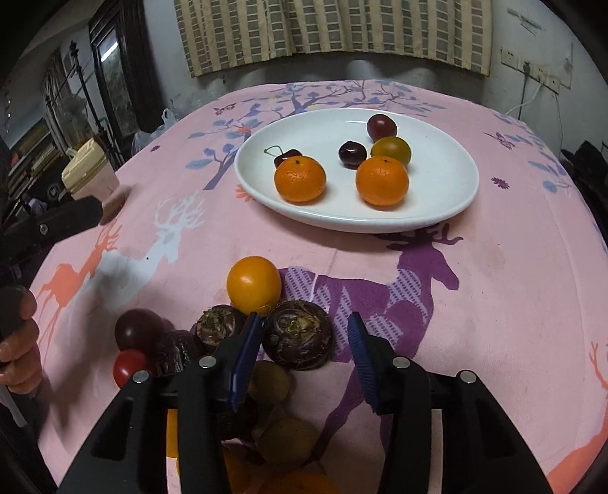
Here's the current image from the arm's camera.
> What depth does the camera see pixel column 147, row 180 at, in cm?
30.4 centimeters.
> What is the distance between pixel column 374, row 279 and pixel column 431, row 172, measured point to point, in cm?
15.4 centimeters.
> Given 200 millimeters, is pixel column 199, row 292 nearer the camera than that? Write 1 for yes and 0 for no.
1
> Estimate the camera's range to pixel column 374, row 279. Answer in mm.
154 millimeters.
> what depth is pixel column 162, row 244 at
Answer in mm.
207 millimeters.
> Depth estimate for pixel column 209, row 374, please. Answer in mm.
69 millimeters.
